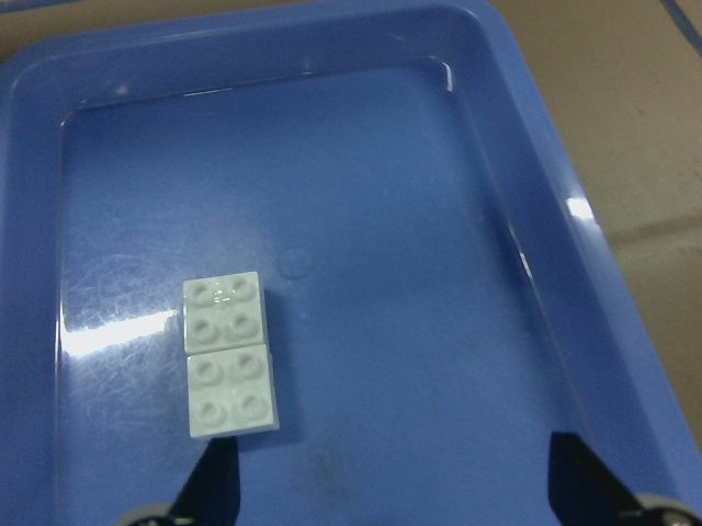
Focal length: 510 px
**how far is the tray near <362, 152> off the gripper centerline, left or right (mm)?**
left: 8 mm

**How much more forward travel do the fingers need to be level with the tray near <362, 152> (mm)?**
121 mm

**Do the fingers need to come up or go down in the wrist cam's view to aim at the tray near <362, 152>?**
up

